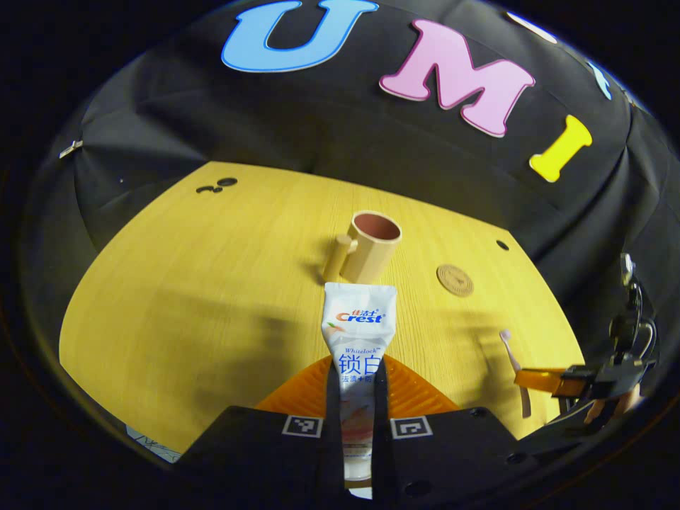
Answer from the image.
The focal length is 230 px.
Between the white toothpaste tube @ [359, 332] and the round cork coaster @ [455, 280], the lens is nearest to the white toothpaste tube.
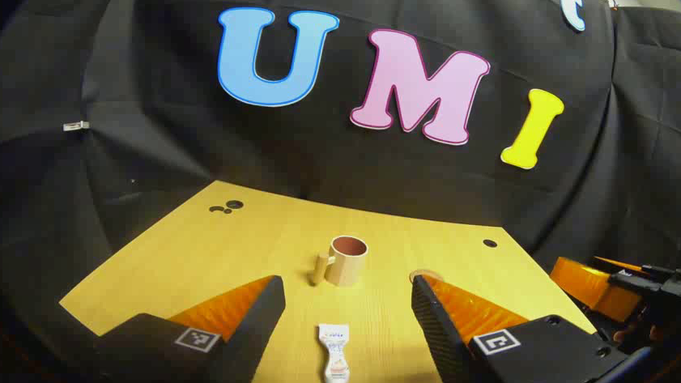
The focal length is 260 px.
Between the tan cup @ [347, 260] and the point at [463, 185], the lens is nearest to the tan cup @ [347, 260].
